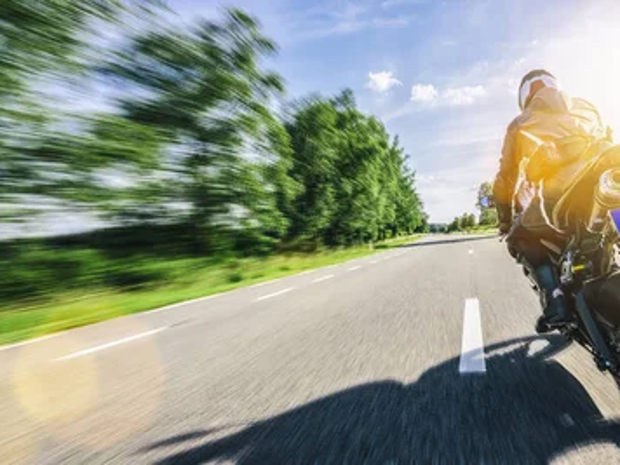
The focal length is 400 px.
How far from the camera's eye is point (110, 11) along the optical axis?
46.1ft

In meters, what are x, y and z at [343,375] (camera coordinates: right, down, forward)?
(0.27, 1.02, 2.89)

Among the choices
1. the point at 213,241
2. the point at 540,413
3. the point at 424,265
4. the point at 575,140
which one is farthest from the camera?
the point at 213,241

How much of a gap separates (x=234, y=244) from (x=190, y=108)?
631cm

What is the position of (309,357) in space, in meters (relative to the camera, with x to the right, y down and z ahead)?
(0.03, 1.06, 3.47)

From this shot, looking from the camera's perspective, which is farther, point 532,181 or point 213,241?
point 213,241

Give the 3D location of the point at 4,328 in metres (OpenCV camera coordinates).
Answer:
(-4.88, 1.58, 7.70)

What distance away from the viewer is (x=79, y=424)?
2.66 metres

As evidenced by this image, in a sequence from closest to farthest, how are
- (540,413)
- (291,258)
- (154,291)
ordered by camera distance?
(540,413) < (154,291) < (291,258)

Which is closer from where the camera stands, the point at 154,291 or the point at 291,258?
the point at 154,291

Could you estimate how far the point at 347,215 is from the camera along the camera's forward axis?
127 ft

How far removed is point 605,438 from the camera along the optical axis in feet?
4.98

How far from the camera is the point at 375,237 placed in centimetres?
4816

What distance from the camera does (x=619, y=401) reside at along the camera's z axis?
5.98 feet

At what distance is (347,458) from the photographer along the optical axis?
1.74 m

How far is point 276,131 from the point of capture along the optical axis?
23.6 meters

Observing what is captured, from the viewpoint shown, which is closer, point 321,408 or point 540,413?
point 540,413

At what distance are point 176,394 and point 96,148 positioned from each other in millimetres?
11718

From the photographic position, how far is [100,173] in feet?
42.8

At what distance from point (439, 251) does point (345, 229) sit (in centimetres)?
2124

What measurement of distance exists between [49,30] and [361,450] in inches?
524

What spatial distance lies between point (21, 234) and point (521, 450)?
12049mm

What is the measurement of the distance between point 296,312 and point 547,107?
4.35 metres
